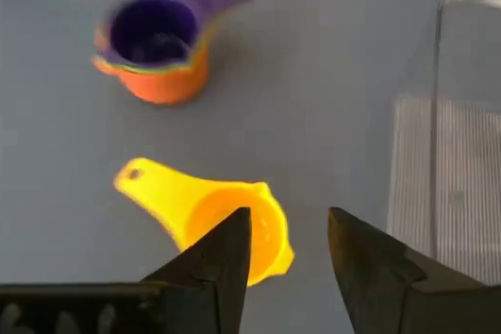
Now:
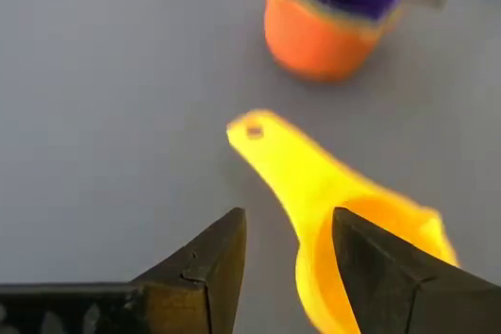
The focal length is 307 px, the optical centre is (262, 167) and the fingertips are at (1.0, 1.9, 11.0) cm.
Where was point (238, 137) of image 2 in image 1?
[122, 182]
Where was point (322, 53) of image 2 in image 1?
[170, 89]
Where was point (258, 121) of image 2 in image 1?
[136, 166]
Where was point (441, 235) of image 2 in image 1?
[270, 196]
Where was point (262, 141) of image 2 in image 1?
[138, 181]
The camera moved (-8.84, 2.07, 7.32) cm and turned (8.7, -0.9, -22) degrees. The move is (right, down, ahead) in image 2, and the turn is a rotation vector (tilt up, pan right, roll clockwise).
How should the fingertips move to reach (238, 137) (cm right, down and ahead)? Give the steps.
In image 1: (122, 182)
Lens distortion: small
With the camera's turn undone = (122, 182) rotated by (-8.7, 0.9, 22) degrees = (123, 175)
Shift in x = 123 - 238 = -115 px
Pixels from centre = 123 - 262 = -139 px
Depth = (focal length · move right - pixels from centre · move ahead) / shift = (307 · (-8.84) - (-139) · 7.32) / (-115) = (-2713.88 - (-1017.48)) / (-115) = -1696.4 / (-115) = 14.8 cm
Right of the camera = (x - centre x) · depth / focal length = (238 - 262) · 14.8 / 307 = -1.2 cm
Down from the camera = (y - centre y) · depth / focal length = (137 - 167) · 14.8 / 307 = -1.4 cm
From the fingertips = (right, down, depth) - fingertips = (-1.2, -1.4, 14.8) - (1.0, 1.9, 11.0) = (-2.2, -3.3, 3.8) cm
If I closed now, would that point be between the fingertips? no
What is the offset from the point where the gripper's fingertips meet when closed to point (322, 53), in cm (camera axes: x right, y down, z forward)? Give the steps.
In image 1: (170, 89)
Lens distortion: small
With the camera's turn undone = (170, 89) rotated by (-8.7, 0.9, 22) degrees = (204, 110)
Shift in x = 204 - 322 = -118 px
Pixels from centre = 204 - 262 = -58 px
Depth = (focal length · move right - pixels from centre · move ahead) / shift = (307 · (-8.84) - (-58) · 7.32) / (-118) = (-2713.88 - (-424.56)) / (-118) = -2289.32 / (-118) = 19.4 cm
Right of the camera = (x - centre x) · depth / focal length = (322 - 262) · 19.4 / 307 = 3.8 cm
Down from the camera = (y - centre y) · depth / focal length = (53 - 167) · 19.4 / 307 = -7.2 cm
From the fingertips = (right, down, depth) - fingertips = (3.8, -7.2, 19.4) - (1.0, 1.9, 11.0) = (2.8, -9.1, 8.4) cm
If I closed now, would that point be between the fingertips? no
